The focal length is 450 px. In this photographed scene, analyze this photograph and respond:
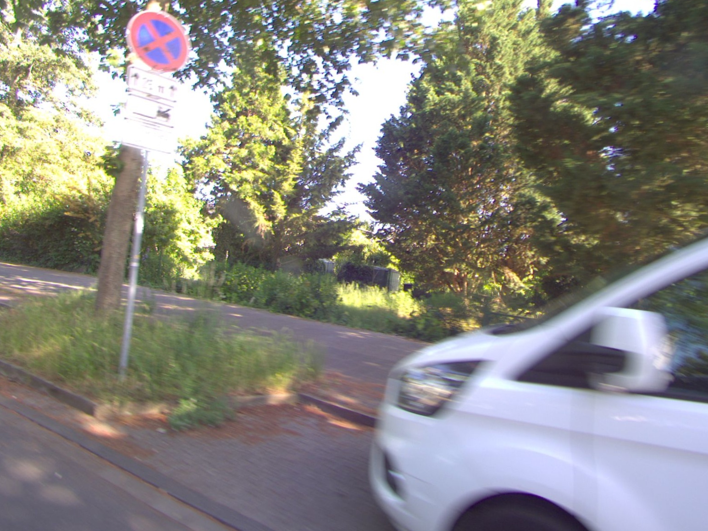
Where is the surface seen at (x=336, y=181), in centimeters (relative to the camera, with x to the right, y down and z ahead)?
(-85, -383, 2152)

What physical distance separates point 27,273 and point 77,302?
29.5ft

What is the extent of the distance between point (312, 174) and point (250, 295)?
28.5 ft

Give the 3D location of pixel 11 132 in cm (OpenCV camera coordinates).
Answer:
(-1471, -550, 1916)

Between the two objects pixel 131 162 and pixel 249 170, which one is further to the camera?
pixel 249 170

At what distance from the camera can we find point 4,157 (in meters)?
22.9

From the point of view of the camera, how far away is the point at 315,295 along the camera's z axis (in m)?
12.0

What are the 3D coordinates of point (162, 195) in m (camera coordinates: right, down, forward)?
(-8.21, -2.90, 19.19)

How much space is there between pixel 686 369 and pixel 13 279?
14367 millimetres

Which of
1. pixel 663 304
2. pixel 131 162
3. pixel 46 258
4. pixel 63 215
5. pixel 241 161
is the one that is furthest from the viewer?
pixel 241 161

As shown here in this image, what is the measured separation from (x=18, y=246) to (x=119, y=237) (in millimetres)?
14389

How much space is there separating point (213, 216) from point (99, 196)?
18.0ft

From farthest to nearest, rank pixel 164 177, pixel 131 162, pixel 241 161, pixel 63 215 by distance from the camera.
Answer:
pixel 241 161, pixel 164 177, pixel 63 215, pixel 131 162

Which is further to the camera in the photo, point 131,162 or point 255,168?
point 255,168

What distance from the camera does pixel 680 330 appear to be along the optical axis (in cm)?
170

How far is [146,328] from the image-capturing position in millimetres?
6403

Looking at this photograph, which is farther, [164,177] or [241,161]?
[241,161]

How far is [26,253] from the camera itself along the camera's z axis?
16.7 meters

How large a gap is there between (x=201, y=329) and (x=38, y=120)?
1993cm

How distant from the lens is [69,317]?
17.9 ft

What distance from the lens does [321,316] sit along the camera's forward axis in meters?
11.0

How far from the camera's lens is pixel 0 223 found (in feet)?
58.0

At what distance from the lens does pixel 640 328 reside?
5.54ft
